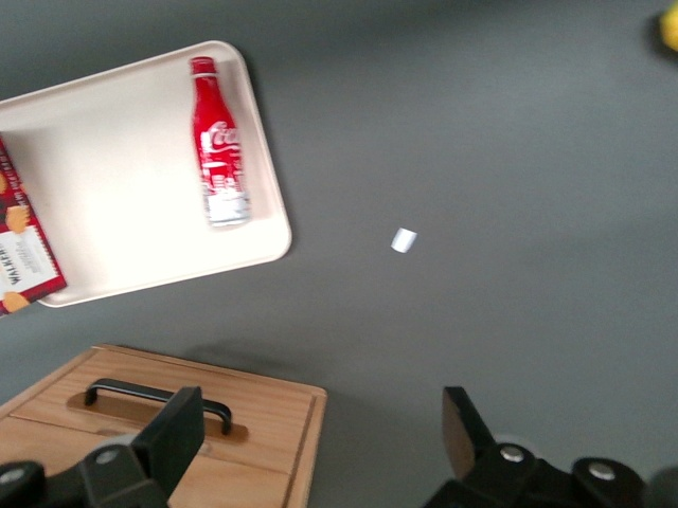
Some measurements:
- How far must the jaws travel forward to reach the level of the bottle (mm)? A rough figure will do.
- 334 millimeters
- Check: the bottle lies to the left of the end effector?
- Yes
- In the camera's picture, would you move the gripper up or down to point at the bottle?
- Up
